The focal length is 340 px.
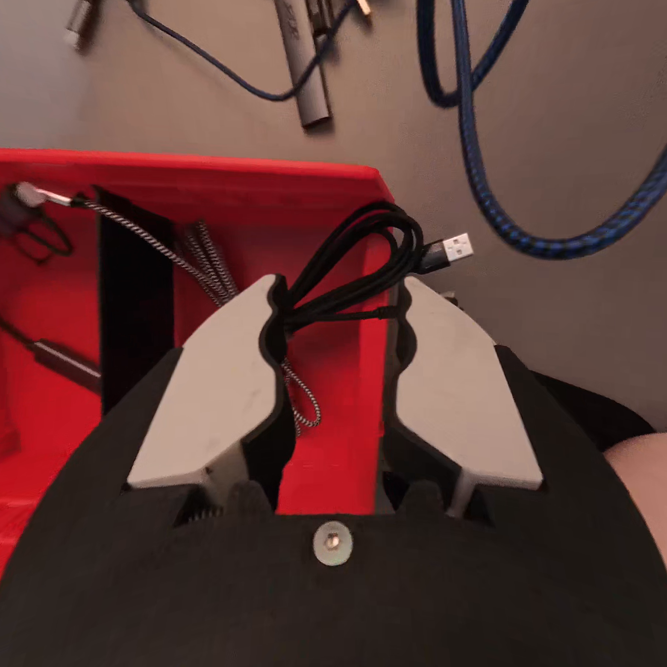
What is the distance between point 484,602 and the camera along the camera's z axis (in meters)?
0.047

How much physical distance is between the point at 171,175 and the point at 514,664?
17.7 cm

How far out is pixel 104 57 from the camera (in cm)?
22.3

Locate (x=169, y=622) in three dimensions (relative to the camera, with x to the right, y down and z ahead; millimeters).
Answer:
(-20, 35, 47)

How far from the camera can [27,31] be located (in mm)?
222

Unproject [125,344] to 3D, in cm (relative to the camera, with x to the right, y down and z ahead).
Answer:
(-11.8, 0.4, 20.1)

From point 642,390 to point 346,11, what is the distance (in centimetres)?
33.3

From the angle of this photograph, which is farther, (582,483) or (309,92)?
(309,92)

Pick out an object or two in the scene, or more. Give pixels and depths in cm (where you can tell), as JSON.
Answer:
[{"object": "hub", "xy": [295, 26], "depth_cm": 20.1}, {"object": "black cable", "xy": [355, 248]}, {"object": "red bin", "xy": [156, 177], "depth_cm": 15.3}]

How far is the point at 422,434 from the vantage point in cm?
7.1

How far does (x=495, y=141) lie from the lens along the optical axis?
21.9 cm

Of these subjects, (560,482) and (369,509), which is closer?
(560,482)

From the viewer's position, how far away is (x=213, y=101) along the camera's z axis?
0.738ft

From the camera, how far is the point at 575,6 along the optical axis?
197 mm

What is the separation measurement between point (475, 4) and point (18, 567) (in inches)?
12.54

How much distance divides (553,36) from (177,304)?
12.31 inches

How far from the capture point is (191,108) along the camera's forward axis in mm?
227
